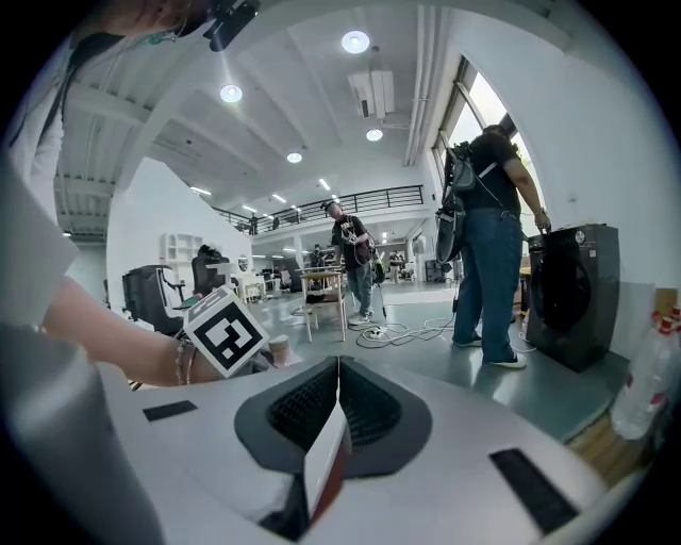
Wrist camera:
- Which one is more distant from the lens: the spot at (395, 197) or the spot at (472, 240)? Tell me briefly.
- the spot at (395, 197)
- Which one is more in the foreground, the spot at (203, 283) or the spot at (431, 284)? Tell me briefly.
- Should be the spot at (203, 283).
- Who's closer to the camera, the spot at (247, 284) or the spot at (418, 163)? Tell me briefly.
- Going with the spot at (247, 284).
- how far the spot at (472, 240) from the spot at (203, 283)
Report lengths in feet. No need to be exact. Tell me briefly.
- 8 feet or so.
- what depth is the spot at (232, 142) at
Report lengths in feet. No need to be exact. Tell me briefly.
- Close to 14 feet.
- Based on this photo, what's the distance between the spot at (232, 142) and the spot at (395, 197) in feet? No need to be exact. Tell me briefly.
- ~22 feet
